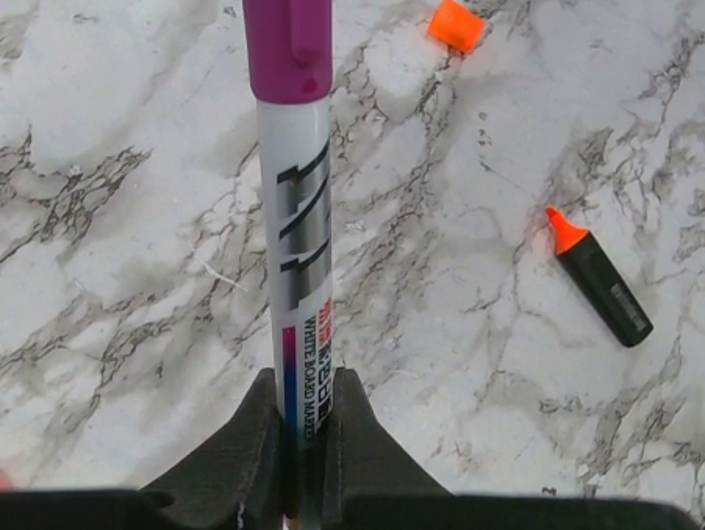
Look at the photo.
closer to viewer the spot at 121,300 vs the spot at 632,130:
spot at 121,300
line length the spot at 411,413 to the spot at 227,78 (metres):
0.211
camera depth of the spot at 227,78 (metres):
0.348
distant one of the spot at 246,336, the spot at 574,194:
spot at 574,194
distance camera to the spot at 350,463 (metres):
0.087
